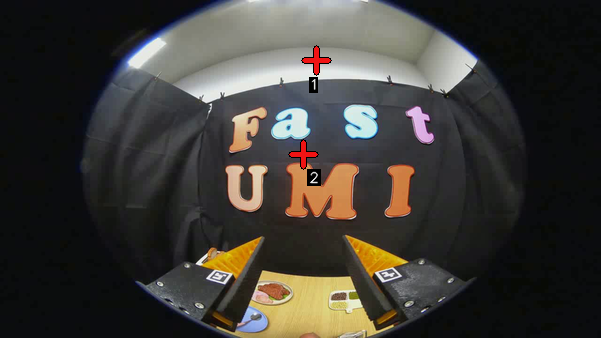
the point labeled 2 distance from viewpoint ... 58.1 cm
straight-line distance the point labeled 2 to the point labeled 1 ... 62.2 cm
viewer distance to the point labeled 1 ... 60.3 cm
